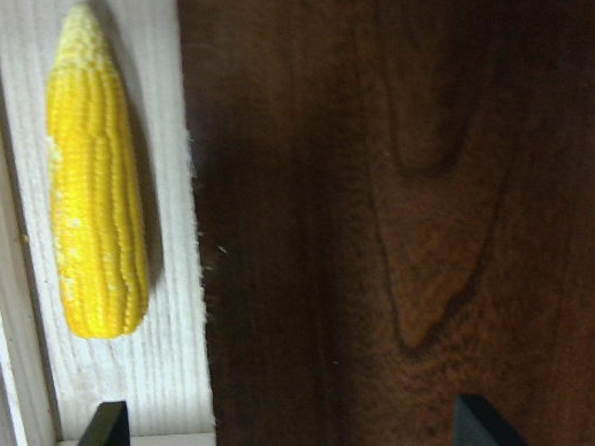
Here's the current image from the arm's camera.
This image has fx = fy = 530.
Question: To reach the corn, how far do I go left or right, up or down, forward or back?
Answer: 9.3 centimetres left, then 5.4 centimetres up, then 12.8 centimetres forward

